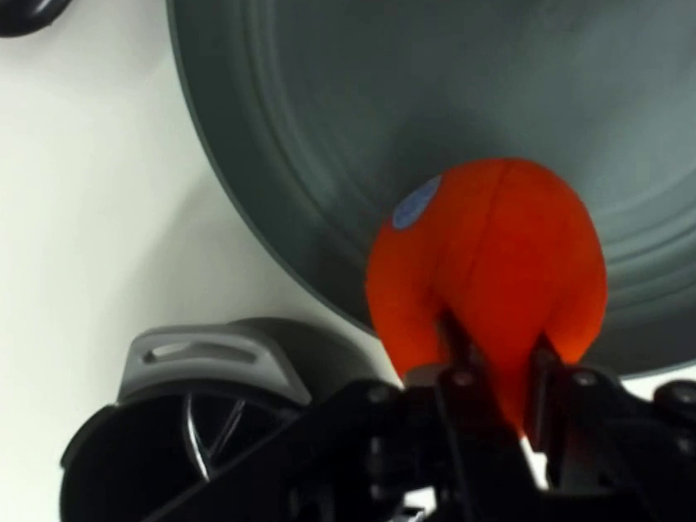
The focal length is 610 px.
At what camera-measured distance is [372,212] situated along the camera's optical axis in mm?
237

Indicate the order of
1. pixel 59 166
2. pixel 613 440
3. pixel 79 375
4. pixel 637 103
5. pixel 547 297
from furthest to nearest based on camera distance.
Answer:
pixel 79 375
pixel 59 166
pixel 637 103
pixel 547 297
pixel 613 440

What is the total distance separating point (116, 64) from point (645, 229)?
0.215 m

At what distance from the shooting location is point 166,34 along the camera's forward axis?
238 mm

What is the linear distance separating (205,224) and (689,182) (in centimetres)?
19.1

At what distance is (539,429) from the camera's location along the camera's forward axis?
137 mm

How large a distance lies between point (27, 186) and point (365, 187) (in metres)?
0.148

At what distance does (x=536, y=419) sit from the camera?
13.8cm

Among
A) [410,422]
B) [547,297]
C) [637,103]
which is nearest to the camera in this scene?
[410,422]

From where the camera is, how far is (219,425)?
0.283 meters

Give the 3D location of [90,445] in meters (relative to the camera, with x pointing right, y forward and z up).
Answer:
(-0.087, 0.208, -0.063)

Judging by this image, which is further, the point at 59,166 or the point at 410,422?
the point at 59,166

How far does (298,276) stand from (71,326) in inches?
5.17

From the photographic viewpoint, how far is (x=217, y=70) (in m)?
0.214

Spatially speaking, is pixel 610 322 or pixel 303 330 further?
pixel 303 330

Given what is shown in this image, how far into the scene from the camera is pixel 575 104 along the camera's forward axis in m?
0.219

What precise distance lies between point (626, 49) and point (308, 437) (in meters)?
0.181

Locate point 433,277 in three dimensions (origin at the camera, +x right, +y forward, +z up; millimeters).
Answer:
(23, 162, -5)

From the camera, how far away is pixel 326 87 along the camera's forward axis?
22.8 cm

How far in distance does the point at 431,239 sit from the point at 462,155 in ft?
0.248

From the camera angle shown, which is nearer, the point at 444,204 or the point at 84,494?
the point at 444,204

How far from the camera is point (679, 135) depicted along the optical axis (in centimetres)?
21.7

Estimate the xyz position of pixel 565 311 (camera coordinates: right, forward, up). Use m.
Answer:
(0.057, 0.157, -0.013)
